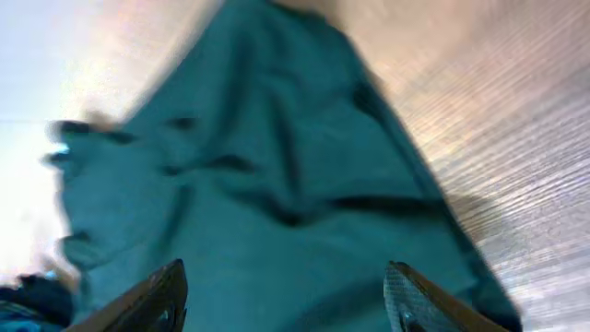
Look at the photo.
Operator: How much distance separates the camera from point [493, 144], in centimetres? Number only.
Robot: 17.4
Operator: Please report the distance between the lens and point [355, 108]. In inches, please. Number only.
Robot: 8.5
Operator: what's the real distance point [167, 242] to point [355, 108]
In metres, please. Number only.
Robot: 0.285
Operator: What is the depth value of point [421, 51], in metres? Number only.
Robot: 0.189
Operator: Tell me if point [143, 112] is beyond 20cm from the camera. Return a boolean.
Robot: true
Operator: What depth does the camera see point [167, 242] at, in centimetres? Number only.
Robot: 36.8
